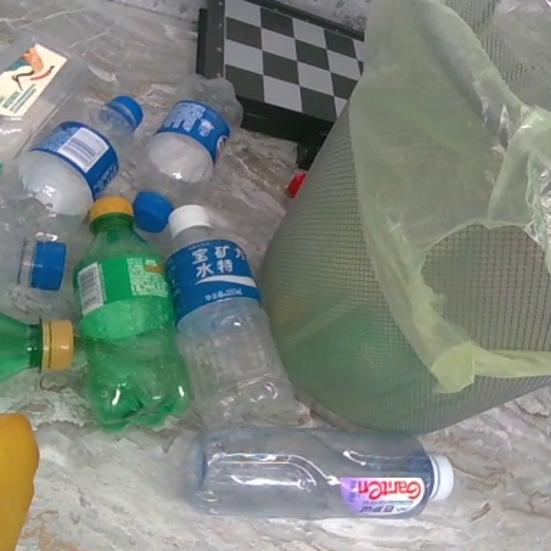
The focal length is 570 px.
Operator: 13 cm wide hole, the pink-label bottle near column 314, row 475 pass or not
Robot: Yes.
Operator: How far does the camera sit from the bin near column 415, row 303? No need to be exact.
Robot: 28 cm.
Operator: How far is the pink-label bottle near column 314, row 475 to the bin near column 415, row 303? No need to be exact.
Robot: 14 cm.
